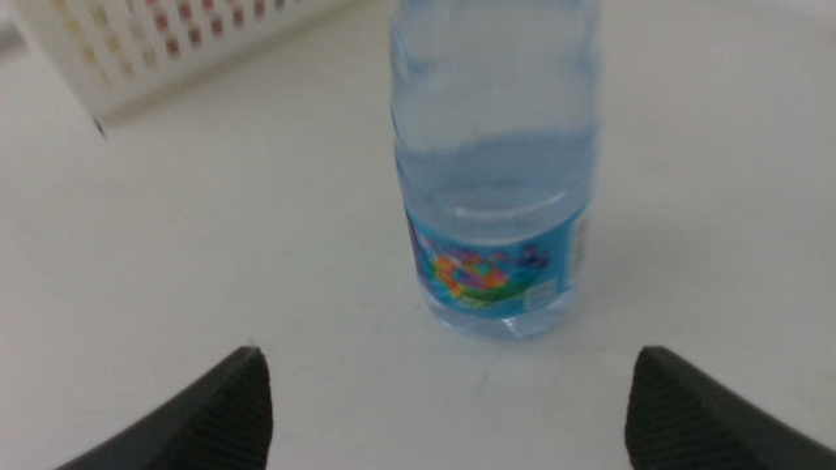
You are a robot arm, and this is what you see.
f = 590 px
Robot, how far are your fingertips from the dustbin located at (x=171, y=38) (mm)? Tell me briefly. The gap is 335 mm.
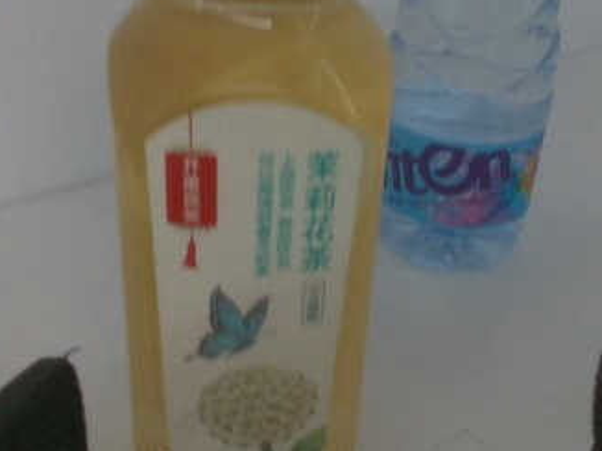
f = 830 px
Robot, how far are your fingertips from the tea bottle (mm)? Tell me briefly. The gap is 59 mm.
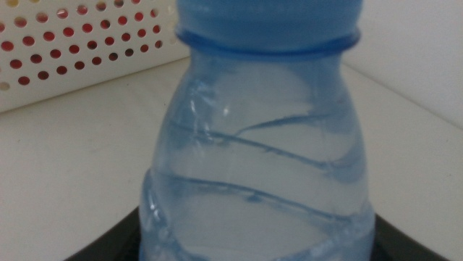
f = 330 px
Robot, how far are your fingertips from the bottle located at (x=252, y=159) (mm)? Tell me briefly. The gap is 134 mm.
